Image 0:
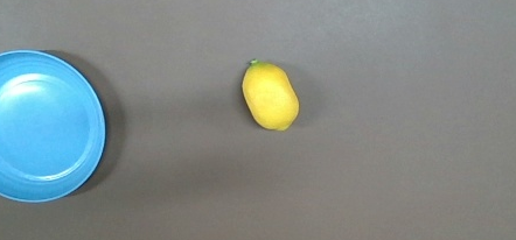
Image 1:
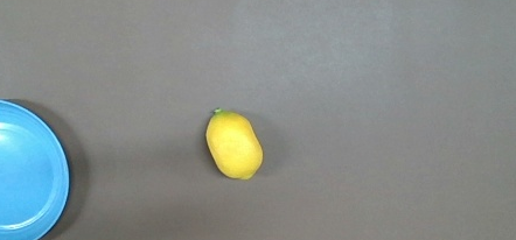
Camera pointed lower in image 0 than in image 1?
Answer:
yes
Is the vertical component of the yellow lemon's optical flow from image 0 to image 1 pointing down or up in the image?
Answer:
down
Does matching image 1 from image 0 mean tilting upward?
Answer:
yes
